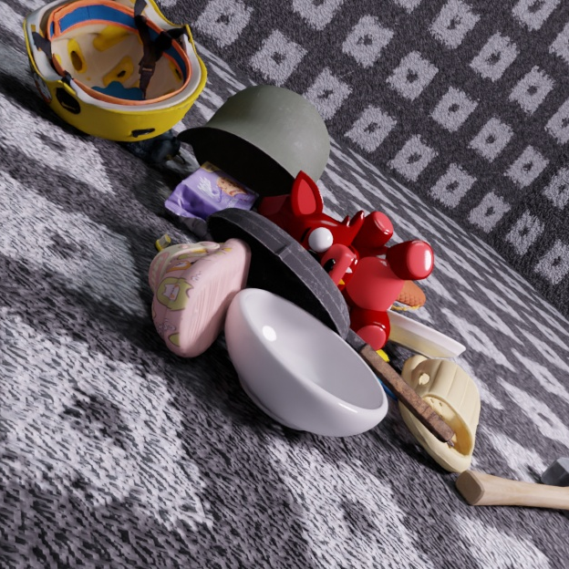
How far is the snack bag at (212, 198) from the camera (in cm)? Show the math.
Edge pixels: (232, 178), (186, 227)
True size across the line of sight: about 9.0 cm
Size in pixels = sqrt((232 - 186)^2 + (227 - 178)^2) = 67 px
Focal length: about 840 px
Depth = focal length * true size / size in pixels = 840 * 9.0 / 67 = 112.8 cm
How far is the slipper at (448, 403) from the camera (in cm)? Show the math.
Edge pixels: (447, 359), (447, 471)
True size across the line of sight: about 13.6 cm
Size in pixels = 471 - 359 = 112 px
Depth = focal length * true size / size in pixels = 840 * 13.6 / 112 = 102.0 cm
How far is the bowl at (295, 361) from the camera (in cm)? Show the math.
Edge pixels: (228, 307), (379, 423)
True size across the line of sight: about 17.8 cm
Size in pixels = sqrt((379 - 228)^2 + (423 - 307)^2) = 190 px
Depth = focal length * true size / size in pixels = 840 * 17.8 / 190 = 78.7 cm
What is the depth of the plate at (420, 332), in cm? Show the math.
Edge pixels: (387, 313), (465, 350)
True size across the line of sight: about 12.1 cm
Size in pixels = sqrt((465 - 387)^2 + (350 - 313)^2) = 86 px
Depth = focal length * true size / size in pixels = 840 * 12.1 / 86 = 118.2 cm
